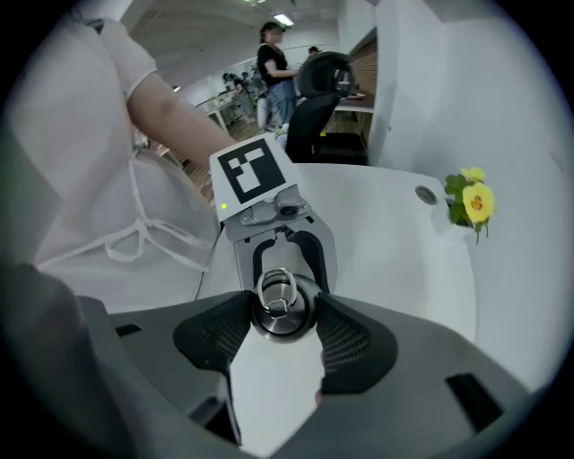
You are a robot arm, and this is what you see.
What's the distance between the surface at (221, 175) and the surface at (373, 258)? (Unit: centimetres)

27.2

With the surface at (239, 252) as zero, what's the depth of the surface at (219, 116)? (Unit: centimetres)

207.8

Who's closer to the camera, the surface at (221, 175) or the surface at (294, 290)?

surface at (294, 290)

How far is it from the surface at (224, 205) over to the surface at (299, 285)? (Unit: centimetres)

9.4

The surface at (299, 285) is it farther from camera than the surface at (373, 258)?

No

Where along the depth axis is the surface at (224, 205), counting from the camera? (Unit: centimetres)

11.8

